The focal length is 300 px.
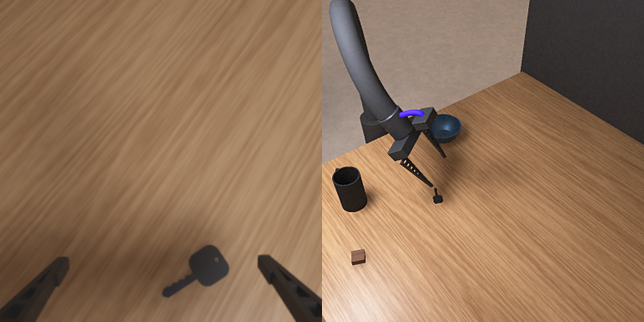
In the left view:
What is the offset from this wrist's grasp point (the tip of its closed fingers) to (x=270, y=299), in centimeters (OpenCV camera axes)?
(8.0, 4.8, 6.2)

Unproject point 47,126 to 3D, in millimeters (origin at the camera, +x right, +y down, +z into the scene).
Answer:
(-113, -35, 294)

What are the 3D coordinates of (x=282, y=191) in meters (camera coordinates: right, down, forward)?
(0.103, 0.026, 0.255)

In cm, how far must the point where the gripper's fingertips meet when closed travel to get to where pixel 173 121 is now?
16.0

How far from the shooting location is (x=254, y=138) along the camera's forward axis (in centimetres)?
27.8

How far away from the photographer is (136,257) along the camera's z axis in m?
0.24

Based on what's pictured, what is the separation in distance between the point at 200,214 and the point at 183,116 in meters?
0.10

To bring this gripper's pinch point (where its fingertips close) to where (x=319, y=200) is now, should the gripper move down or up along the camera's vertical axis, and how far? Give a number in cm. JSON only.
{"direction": "up", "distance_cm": 2.1}

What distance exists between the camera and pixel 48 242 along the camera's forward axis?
24.6 centimetres

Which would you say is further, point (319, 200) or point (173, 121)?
point (173, 121)

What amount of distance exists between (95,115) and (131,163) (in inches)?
2.62

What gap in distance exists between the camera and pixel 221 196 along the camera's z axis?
0.26 m

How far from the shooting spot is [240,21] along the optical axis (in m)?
0.34

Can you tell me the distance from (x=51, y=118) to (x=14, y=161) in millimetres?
55

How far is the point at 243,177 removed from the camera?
10.33 inches

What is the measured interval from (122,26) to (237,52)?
0.445 feet

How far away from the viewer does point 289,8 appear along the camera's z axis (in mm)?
345

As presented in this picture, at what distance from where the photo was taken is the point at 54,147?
0.931ft

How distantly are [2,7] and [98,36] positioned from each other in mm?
142

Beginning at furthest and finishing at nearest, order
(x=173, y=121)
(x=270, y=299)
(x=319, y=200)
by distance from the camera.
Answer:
(x=173, y=121) > (x=319, y=200) > (x=270, y=299)

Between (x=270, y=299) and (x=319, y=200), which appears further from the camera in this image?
(x=319, y=200)

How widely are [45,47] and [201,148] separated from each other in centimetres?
21.8

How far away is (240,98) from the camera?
11.69 inches

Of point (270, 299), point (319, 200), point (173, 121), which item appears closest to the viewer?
point (270, 299)

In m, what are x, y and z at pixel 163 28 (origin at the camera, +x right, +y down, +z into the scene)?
(0.003, -0.153, 0.342)
